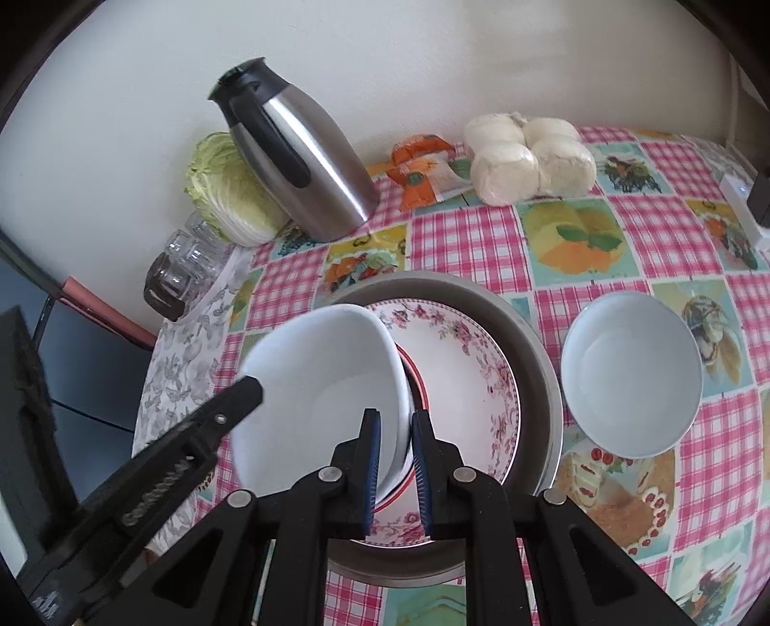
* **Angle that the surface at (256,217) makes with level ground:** 85 deg
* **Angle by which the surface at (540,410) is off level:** 15 deg
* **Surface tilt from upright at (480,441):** 64 deg
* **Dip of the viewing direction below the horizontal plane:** 52 deg
